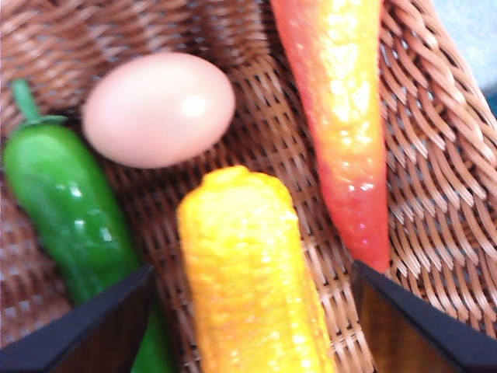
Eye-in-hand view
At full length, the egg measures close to 6.1 centimeters.
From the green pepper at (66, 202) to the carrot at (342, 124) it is 10.6 centimeters.
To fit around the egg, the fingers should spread 4.2 centimeters.
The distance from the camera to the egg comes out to 13.0 centimeters.
